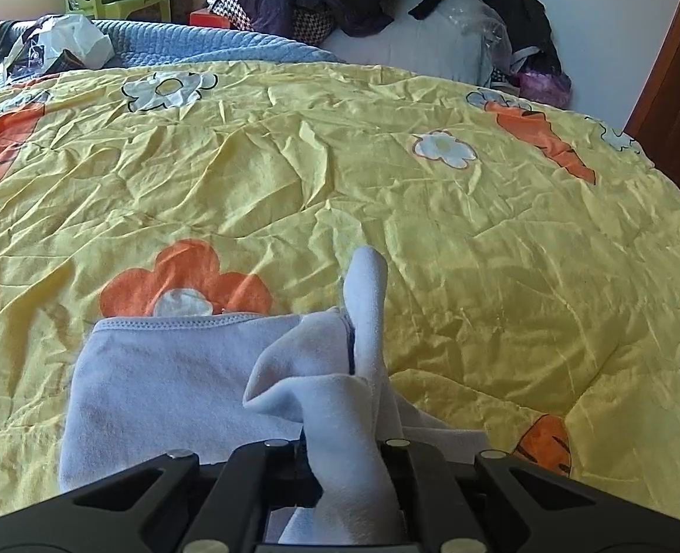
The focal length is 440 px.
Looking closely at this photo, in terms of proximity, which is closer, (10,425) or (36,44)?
(10,425)

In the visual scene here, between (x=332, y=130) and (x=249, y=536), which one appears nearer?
(x=249, y=536)

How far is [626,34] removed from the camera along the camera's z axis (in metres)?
1.33

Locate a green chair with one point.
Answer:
(134, 6)

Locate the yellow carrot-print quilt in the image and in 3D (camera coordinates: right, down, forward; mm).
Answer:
(341, 173), at (1, -81, 338)

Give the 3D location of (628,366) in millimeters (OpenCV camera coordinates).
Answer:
(194, 56, 245)

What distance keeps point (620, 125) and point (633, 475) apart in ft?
6.36

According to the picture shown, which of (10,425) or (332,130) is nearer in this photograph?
(10,425)

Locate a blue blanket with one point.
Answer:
[200,44]

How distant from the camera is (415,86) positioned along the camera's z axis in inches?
19.37

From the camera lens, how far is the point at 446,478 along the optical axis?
0.08 metres

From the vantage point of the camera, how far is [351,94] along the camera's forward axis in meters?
0.44

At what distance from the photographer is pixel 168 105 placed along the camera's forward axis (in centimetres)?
39.2

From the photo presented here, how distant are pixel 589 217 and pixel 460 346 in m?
0.23

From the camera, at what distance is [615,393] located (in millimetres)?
227

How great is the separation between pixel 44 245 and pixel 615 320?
15.80 inches

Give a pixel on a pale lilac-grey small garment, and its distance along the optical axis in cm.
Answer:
[164,389], 15.5 cm

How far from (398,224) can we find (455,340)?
98 millimetres

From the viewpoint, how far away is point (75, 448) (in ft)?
0.46

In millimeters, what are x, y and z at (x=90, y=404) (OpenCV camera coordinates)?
(-102, 50, 153)

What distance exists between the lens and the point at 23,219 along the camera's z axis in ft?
0.85
